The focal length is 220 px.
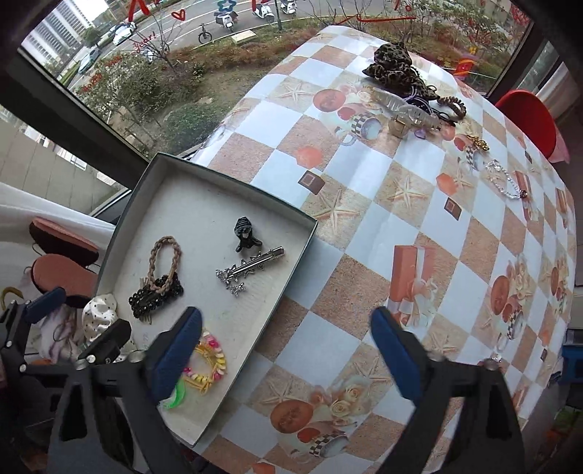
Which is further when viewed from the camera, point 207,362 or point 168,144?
point 168,144

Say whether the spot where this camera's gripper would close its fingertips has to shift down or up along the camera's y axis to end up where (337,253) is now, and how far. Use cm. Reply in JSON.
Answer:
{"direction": "up", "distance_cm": 3.2}

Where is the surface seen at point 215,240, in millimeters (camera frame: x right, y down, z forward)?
(-77, -10, 235)

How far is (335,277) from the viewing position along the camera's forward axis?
0.728ft

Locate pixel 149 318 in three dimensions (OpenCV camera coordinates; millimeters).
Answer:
(-165, 85, 228)

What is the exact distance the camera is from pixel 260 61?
4.309 feet

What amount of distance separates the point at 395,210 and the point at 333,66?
0.855 feet

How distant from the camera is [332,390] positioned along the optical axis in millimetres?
201

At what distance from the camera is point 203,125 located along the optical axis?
4.070ft

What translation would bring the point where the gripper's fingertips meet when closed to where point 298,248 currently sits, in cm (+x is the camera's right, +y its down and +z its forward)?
(1.2, -3.7, 9.7)

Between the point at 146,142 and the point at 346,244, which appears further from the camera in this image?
the point at 146,142

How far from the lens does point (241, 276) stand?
0.227 m

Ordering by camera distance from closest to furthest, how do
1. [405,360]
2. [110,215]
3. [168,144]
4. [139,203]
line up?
[405,360]
[139,203]
[110,215]
[168,144]

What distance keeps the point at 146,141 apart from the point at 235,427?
5.812 ft

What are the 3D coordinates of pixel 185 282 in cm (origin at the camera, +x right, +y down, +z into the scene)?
(-11.2, 3.7, 23.1)

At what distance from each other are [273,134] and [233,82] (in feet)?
5.073

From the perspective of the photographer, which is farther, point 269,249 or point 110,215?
point 110,215

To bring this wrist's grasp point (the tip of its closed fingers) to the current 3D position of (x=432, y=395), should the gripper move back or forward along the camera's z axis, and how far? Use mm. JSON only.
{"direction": "back", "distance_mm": 81}

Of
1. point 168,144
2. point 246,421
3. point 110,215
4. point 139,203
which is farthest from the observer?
point 168,144

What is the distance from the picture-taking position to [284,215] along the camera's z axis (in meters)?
0.229

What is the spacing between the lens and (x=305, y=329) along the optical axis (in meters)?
0.217

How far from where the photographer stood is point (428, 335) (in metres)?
0.199

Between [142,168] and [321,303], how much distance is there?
27.95 inches

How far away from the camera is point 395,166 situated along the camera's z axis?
0.772 feet

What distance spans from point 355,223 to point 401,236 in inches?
2.17

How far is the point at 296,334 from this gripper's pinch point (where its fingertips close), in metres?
0.101
